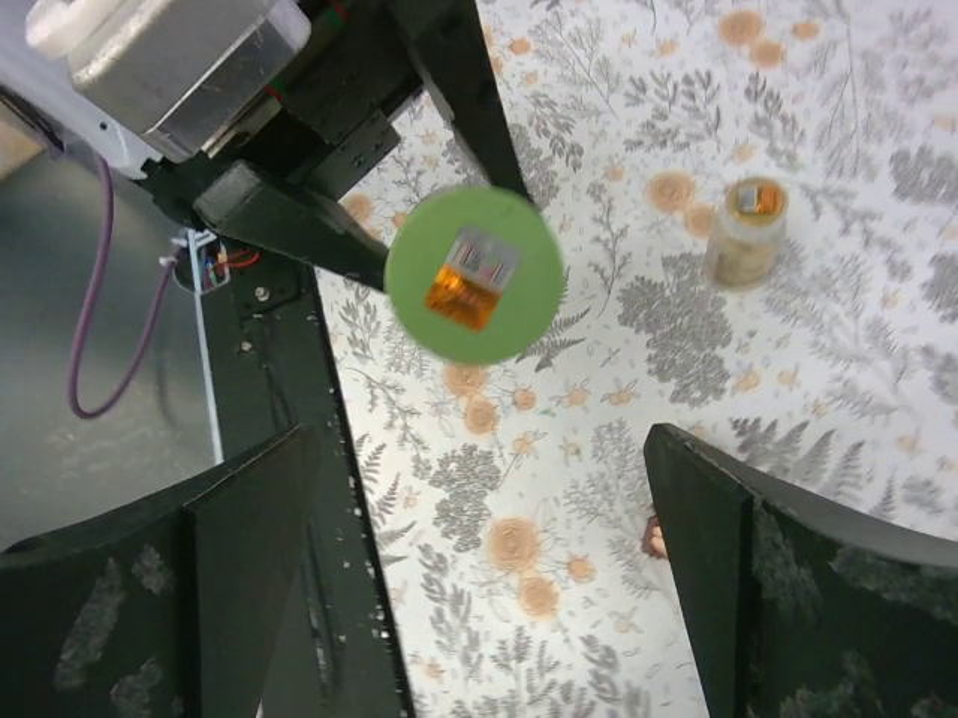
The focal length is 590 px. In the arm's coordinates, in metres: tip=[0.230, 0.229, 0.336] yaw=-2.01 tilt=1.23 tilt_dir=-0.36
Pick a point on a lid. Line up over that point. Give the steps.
Lid: pixel (473, 265)
Going straight down, the gripper lands at: (581, 533)
Error right in the image ≈ 0.001 m
Error up in the image ≈ 0.047 m
Image right, in the arm's axes = (cos(yaw), sin(yaw)) = (cos(-2.01), sin(-2.01)) = (-0.425, -0.905)
Image up, in the arm's axes = (-sin(yaw), cos(yaw)) = (0.905, -0.425)
Move = error right * image right + error up * image up = 0.001 * (-0.425, -0.905) + 0.047 * (0.905, -0.425) = (0.042, -0.021) m
Target = tip + move = (0.230, 0.229) + (0.042, -0.021) = (0.272, 0.208) m
Distance to move = sqrt(0.042^2 + (-0.021)^2) = 0.047 m
Lined up to begin with (within 0.02 m)? 0.047 >= 0.02, so no
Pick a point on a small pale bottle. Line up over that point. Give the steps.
Small pale bottle: pixel (746, 238)
Going straight down, the gripper lands at: (581, 533)
Error right in the image ≈ 0.130 m
Error up in the image ≈ 0.184 m
Image right, in the arm's axes = (cos(yaw), sin(yaw)) = (cos(-2.01), sin(-2.01)) = (-0.425, -0.905)
Image up, in the arm's axes = (-sin(yaw), cos(yaw)) = (0.905, -0.425)
Move = error right * image right + error up * image up = 0.130 * (-0.425, -0.905) + 0.184 * (0.905, -0.425) = (0.111, -0.196) m
Target = tip + move = (0.230, 0.229) + (0.111, -0.196) = (0.341, 0.033) m
Distance to move = sqrt(0.111^2 + (-0.196)^2) = 0.225 m
Lined up to begin with (within 0.02 m)? 0.225 >= 0.02, so no
